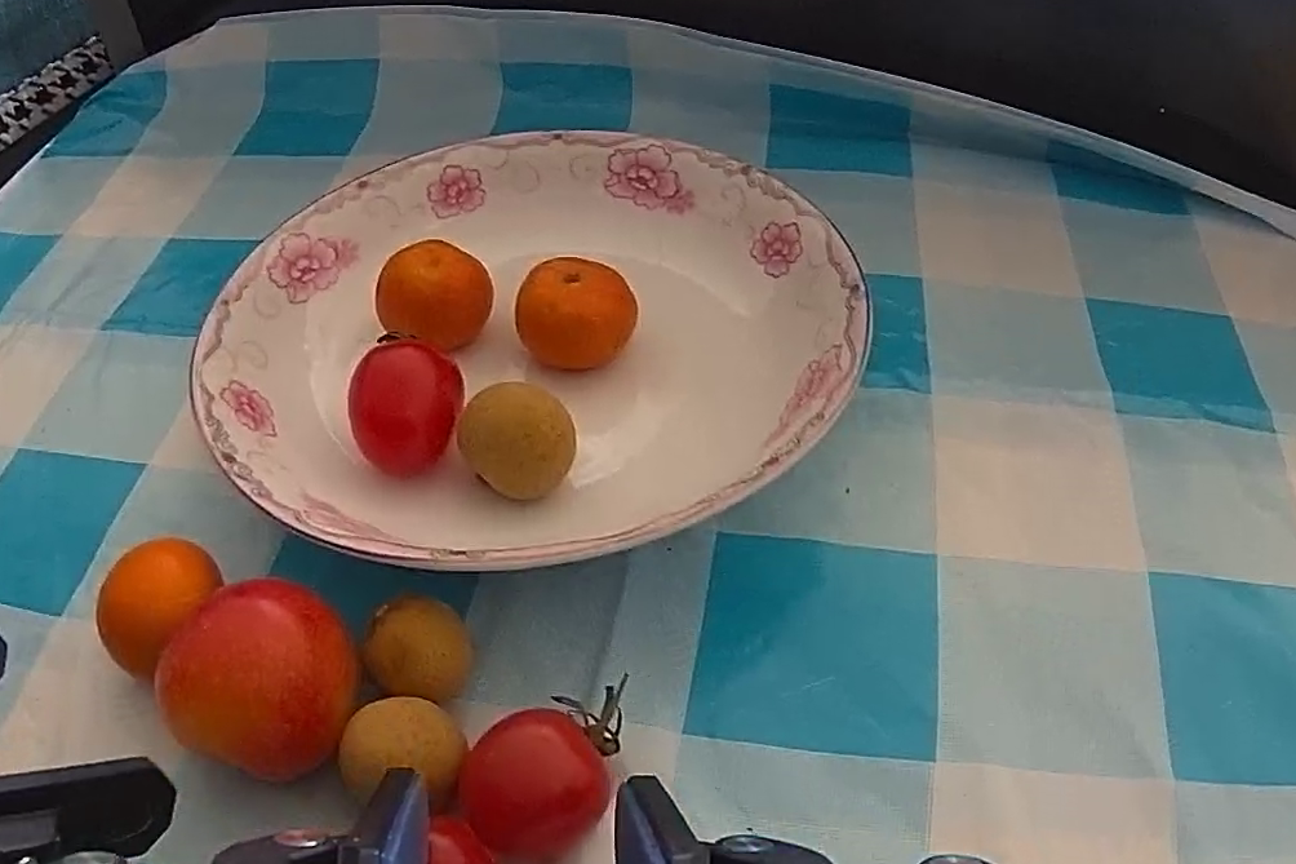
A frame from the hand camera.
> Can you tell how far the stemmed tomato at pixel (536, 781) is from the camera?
That's 7.1 inches.
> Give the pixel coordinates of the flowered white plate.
(717, 401)
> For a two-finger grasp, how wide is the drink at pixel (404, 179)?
I don't see the drink anywhere in the frame.
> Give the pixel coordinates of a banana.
I can't spot any banana.
